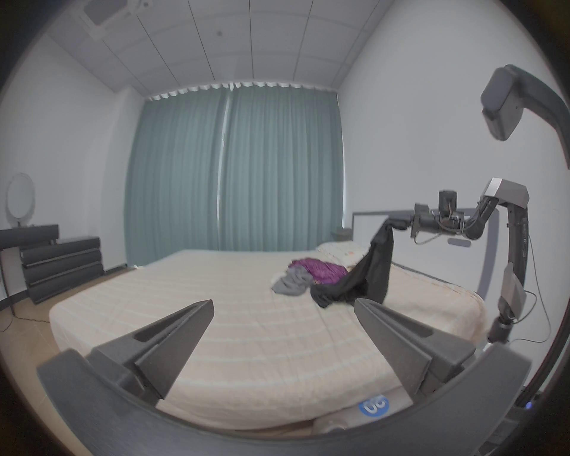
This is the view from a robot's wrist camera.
Query: between the surface at (x=277, y=340) and the surface at (x=160, y=126) which is further from camera
Reply in plain English.
Result: The surface at (x=160, y=126) is the more distant one.
Query: Which is farther out, the surface at (x=350, y=244) or the surface at (x=198, y=155)? Reply in plain English.
Result: That would be the surface at (x=198, y=155).
Query: From where this photo was taken, how far away is the surface at (x=304, y=218)? Reply in plain English.
Result: Estimated at 202cm.
Query: depth from camera for the surface at (x=196, y=103)
Reply in plain English.
Result: 174cm, roughly.
Query: Less than 370cm between the lens and the surface at (x=293, y=176)? Answer yes or no.
Result: Yes.
Query: how far apart the surface at (x=350, y=244) and the surface at (x=293, y=176)
Reply in plain English.
Result: About 111cm apart.
